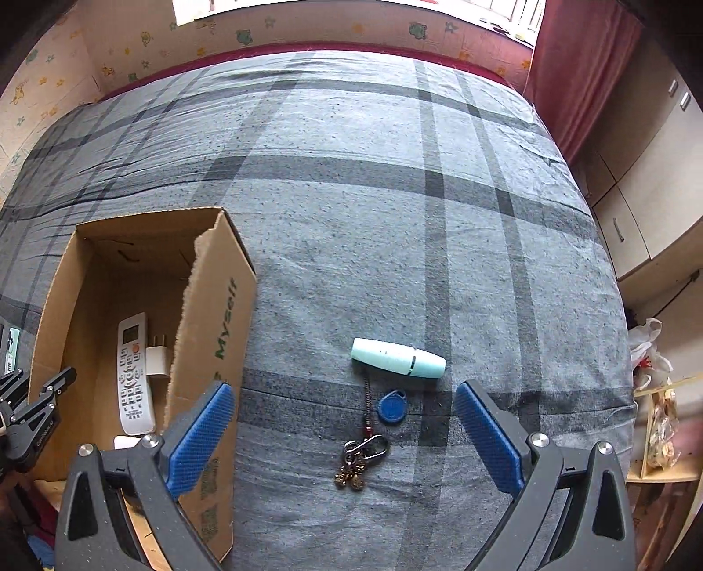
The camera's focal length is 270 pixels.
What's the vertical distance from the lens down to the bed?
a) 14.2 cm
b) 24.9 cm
b
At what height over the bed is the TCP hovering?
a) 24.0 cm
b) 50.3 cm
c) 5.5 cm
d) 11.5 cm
d
